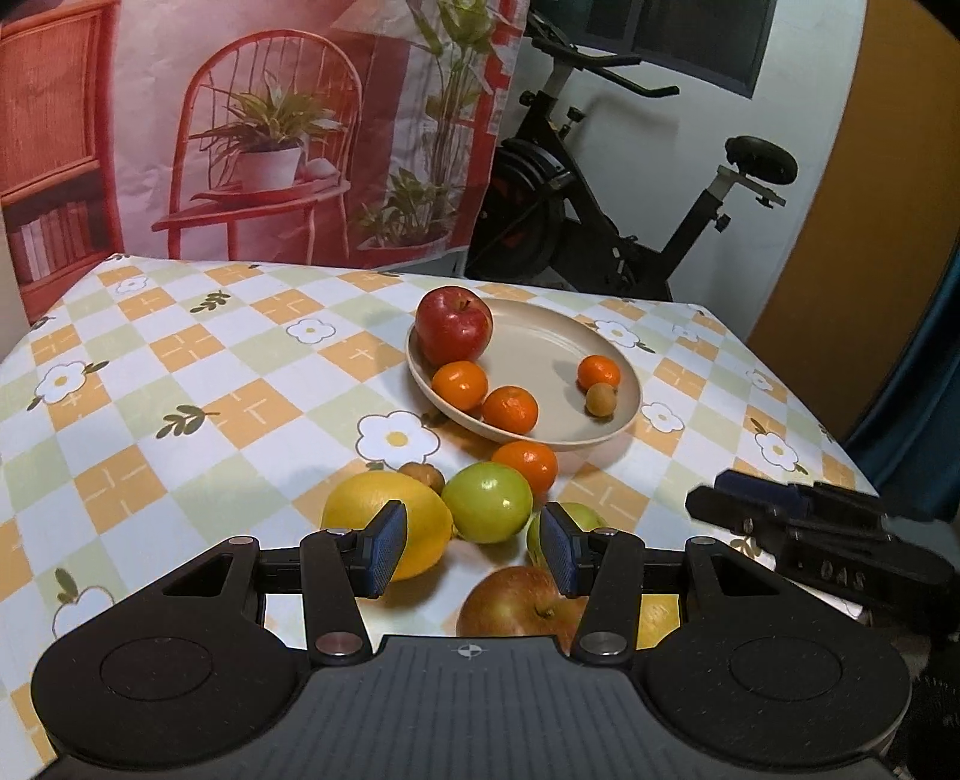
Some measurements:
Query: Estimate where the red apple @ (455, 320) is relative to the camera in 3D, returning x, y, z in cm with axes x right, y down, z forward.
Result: (-1.2, -6.3, 32.7)
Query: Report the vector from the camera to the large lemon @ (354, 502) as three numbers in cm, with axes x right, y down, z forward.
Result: (-5.3, 4.4, 19.5)
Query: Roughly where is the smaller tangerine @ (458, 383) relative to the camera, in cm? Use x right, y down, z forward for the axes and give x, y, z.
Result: (-0.9, -1.6, 30.7)
